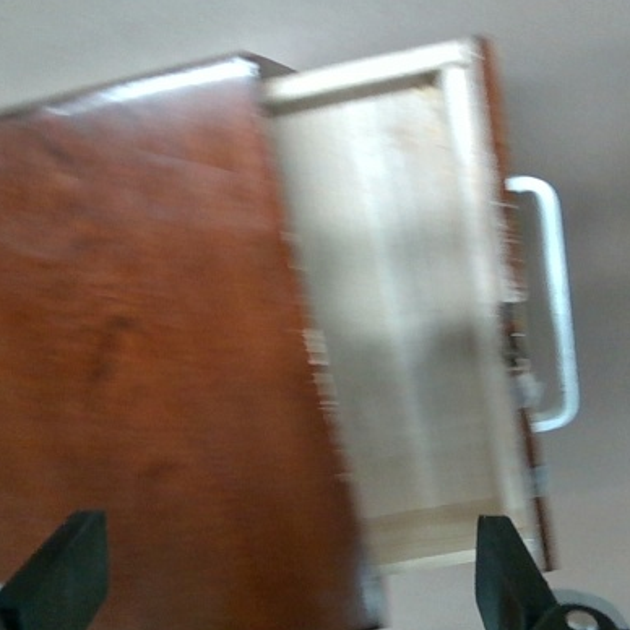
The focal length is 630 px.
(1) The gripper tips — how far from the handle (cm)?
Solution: From the end effector fingertips to the handle it is 30.9 cm.
